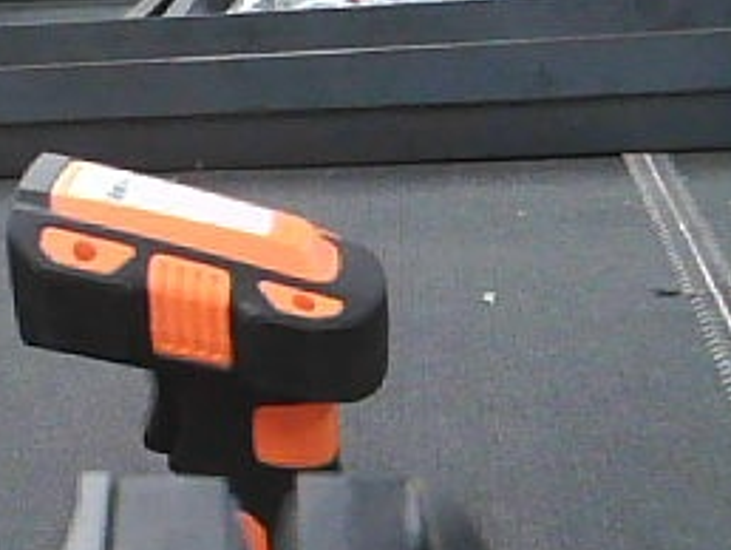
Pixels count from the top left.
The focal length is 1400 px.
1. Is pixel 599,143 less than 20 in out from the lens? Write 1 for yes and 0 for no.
0
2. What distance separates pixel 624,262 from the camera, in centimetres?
roughly 76.7 cm
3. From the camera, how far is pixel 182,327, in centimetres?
roughly 36.2 cm
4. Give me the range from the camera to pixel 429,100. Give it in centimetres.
roughly 91.5 cm
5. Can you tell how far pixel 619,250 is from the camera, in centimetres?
roughly 78.3 cm
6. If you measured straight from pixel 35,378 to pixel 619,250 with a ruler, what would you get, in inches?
roughly 12.8 in
